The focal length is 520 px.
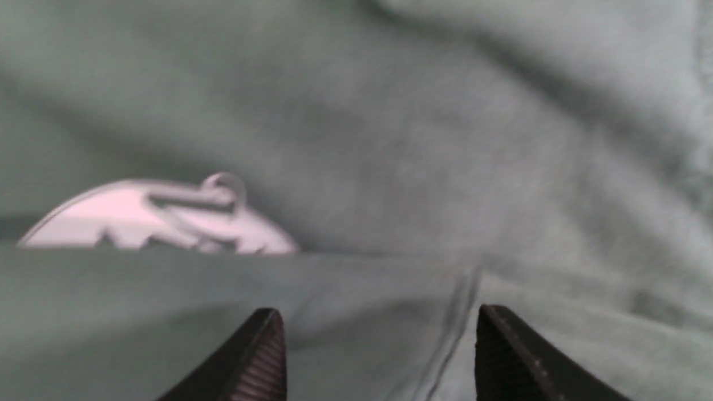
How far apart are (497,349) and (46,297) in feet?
0.337

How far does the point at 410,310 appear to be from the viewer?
13.5 cm

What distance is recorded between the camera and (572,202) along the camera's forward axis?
13.3cm

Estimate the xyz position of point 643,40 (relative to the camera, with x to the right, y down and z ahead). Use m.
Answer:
(0.068, -0.038, 0.123)

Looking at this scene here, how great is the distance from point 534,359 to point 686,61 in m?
0.086

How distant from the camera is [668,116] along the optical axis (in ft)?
0.416

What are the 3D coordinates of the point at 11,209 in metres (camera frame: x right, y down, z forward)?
(-0.078, 0.002, 0.119)

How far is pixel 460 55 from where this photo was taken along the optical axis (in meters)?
0.124

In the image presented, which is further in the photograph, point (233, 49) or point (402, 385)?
point (402, 385)

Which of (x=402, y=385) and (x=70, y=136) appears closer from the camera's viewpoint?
(x=70, y=136)

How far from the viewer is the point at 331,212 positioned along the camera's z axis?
0.128 meters

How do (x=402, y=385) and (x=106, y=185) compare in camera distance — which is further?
(x=402, y=385)

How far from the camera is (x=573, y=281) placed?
0.137m

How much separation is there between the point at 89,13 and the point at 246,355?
83mm

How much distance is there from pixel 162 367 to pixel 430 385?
0.230 ft

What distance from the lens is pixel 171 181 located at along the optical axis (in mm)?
122

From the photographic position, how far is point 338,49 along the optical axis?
0.122 meters

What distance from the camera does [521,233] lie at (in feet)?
0.438

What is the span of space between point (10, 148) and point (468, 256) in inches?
4.36

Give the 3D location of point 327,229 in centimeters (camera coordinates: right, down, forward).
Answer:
(-0.7, 0.7, 12.9)
